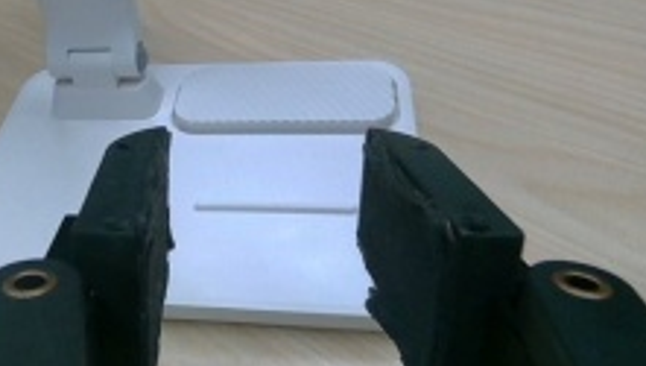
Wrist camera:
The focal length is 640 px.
closest to lens, the spot at pixel 255,232 or the spot at pixel 454,238:
the spot at pixel 454,238
line length the spot at pixel 454,238 to the spot at pixel 16,276:
48 mm
the spot at pixel 255,232 / the spot at pixel 214,150 distance:
45 mm
the spot at pixel 16,276 range from camera:
65 mm
the spot at pixel 521,215 distance from viewpoint:
240 mm
